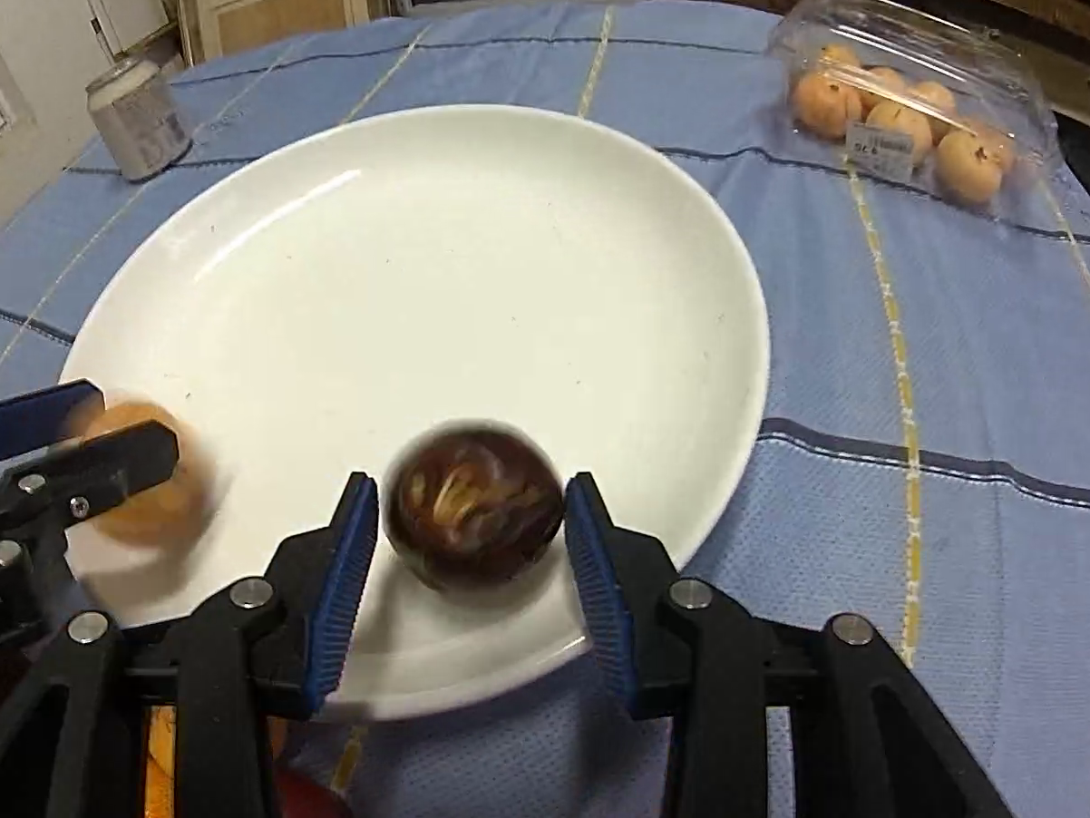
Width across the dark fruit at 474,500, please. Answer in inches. 1.6
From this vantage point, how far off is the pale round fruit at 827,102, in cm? 23.7
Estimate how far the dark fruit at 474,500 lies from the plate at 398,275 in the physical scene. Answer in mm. 127
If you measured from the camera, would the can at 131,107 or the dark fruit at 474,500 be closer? dark fruit
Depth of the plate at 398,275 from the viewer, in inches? 8.9
